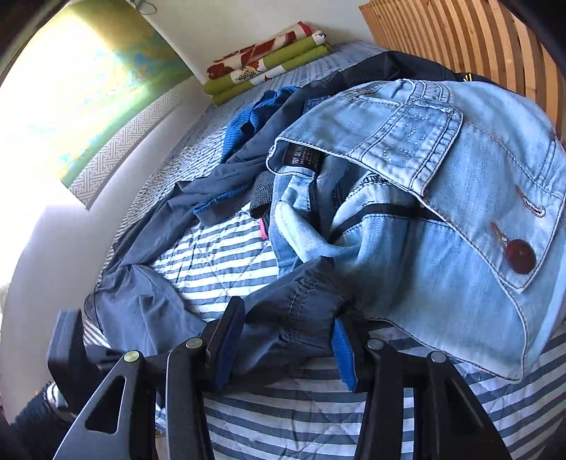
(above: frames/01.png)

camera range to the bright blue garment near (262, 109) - 326 mm
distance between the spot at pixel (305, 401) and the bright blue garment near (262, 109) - 414 mm
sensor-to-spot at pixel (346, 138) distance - 144 mm
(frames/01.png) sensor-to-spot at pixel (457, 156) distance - 95 mm
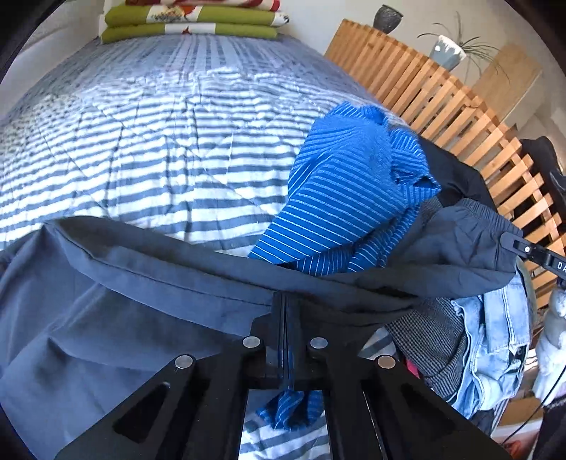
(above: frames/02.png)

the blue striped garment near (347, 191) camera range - 126 mm
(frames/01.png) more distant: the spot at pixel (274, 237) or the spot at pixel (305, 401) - the spot at pixel (274, 237)
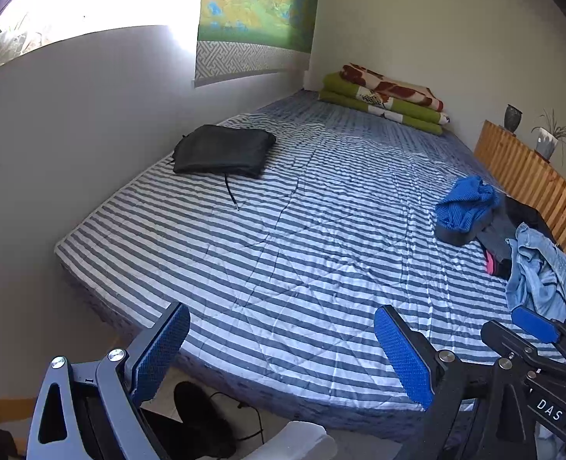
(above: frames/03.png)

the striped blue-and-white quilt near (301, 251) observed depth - 492 mm
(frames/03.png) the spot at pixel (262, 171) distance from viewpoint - 718 mm
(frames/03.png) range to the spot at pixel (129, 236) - 491 mm
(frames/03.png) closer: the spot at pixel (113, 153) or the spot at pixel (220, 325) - the spot at pixel (220, 325)
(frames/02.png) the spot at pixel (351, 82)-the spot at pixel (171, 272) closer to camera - the spot at pixel (171, 272)
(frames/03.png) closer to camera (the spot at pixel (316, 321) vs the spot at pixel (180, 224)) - the spot at pixel (316, 321)
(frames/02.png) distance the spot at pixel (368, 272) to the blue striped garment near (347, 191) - 57 mm
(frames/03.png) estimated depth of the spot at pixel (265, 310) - 387 mm
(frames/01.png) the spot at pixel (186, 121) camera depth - 1338 mm
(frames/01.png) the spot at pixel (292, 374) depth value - 180 mm
